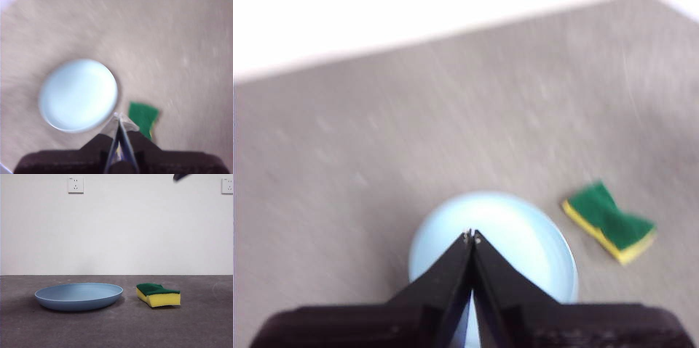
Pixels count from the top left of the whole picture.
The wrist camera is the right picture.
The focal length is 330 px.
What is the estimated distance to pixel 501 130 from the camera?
0.605m

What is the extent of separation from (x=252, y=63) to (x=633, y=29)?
88.8 cm

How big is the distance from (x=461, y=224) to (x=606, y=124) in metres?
0.355

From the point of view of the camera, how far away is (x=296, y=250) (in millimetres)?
434

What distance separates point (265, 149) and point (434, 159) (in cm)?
27.7

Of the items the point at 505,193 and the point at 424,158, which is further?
the point at 424,158

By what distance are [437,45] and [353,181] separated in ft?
1.360

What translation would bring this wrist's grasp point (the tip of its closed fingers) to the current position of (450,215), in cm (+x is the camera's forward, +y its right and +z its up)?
(32.9, -3.0, -3.1)

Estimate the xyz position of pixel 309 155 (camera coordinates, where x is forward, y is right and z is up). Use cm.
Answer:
(54.3, -26.5, 3.3)

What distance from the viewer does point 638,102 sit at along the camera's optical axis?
0.675 metres

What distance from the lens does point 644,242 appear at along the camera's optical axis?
0.438 metres

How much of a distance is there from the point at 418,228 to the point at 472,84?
1.154 feet

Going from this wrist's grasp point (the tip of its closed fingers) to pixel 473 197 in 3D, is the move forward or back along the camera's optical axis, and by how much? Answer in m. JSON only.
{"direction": "forward", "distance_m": 0.342}

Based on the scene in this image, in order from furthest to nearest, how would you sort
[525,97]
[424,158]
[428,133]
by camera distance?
1. [525,97]
2. [428,133]
3. [424,158]

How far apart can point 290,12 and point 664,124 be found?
734 millimetres

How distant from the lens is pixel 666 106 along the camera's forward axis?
2.199 feet

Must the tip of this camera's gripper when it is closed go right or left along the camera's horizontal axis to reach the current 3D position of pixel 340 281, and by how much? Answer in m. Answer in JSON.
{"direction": "left", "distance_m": 0.162}

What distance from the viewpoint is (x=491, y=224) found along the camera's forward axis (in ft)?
1.543

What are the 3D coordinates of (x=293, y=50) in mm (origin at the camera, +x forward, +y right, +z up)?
(664, -356, 249)

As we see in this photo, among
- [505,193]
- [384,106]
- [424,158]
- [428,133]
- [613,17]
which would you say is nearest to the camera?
[505,193]

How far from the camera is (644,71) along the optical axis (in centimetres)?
74.7

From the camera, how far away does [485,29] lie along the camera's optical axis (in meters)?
0.823

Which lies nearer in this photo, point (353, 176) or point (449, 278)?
point (449, 278)

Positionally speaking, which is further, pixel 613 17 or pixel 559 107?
pixel 613 17

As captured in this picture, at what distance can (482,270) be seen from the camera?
9.8 centimetres

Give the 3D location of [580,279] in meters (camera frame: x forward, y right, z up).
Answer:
(0.431, 0.142, -0.137)

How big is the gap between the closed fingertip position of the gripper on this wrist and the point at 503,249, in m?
0.326
